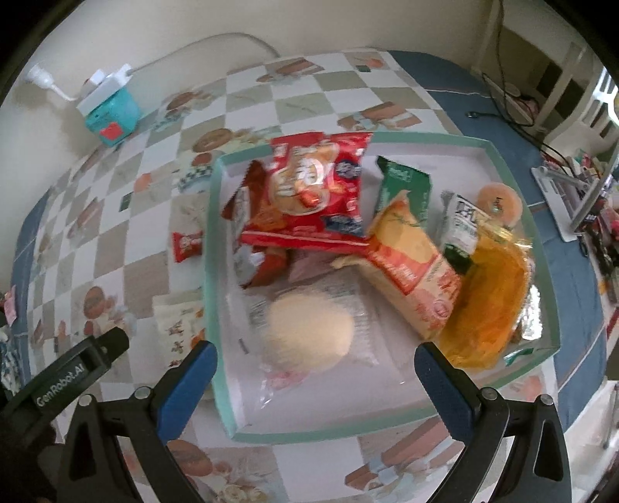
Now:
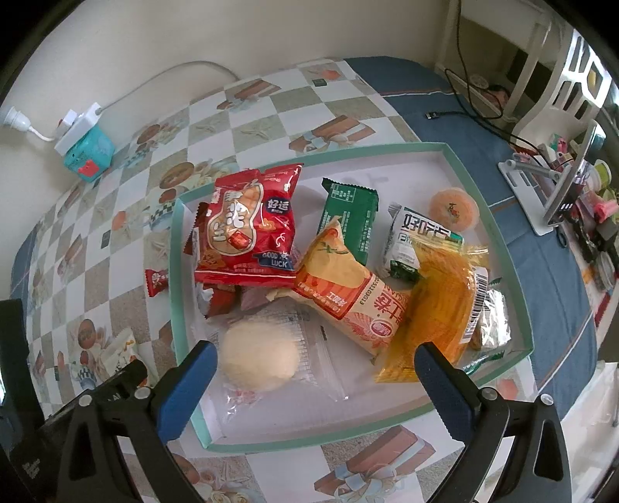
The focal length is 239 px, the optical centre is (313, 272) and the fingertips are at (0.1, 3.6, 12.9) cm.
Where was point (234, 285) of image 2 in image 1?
[291, 250]
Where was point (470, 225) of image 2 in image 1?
[512, 221]
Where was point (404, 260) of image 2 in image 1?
[459, 245]
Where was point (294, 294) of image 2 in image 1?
[365, 263]
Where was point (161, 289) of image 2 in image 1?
[190, 254]
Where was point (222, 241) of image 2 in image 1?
[289, 197]
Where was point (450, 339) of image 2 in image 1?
[504, 324]
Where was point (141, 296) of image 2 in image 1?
[162, 262]
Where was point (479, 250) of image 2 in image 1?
[524, 244]
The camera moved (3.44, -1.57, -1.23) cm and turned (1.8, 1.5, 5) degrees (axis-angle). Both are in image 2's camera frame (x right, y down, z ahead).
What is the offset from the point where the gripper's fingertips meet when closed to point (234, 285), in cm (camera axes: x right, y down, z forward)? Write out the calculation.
In image 1: (291, 250)
Lens distortion: small
Without the rotation = (291, 250) rotated by (-1.8, -1.5, -5) degrees = (283, 260)
Disparity in x = 283 - 234 = 49 px
Pixels from centre = 283 - 313 = -30 px
Depth = (focal length * move right - pixels from centre * move ahead) / disparity = (239 * 3.44 - (-30) * (-1.23)) / 49 = (822.16 - 36.9) / 49 = 785.26 / 49 = 16.0 cm
Right of the camera ≈ -5.5 cm
Down from the camera ≈ 0.9 cm
From the fingertips = (right, down, depth) - fingertips = (-5.5, 0.9, 16.0) - (0.1, 3.6, 12.9) = (-5.6, -2.7, 3.1) cm
Is that point where the fingertips would close? no
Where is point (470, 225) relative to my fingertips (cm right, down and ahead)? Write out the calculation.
In image 1: (512, 221)
Lens distortion: too large to triangulate
Depth by eye ≈ 17.8 cm
Right of the camera ≈ 14.1 cm
Down from the camera ≈ -4.2 cm
From the fingertips = (right, down, depth) - fingertips = (14.1, -4.2, 17.8) - (0.1, 3.6, 12.9) = (14.0, -7.8, 4.9) cm
Is that point where the fingertips would close? no
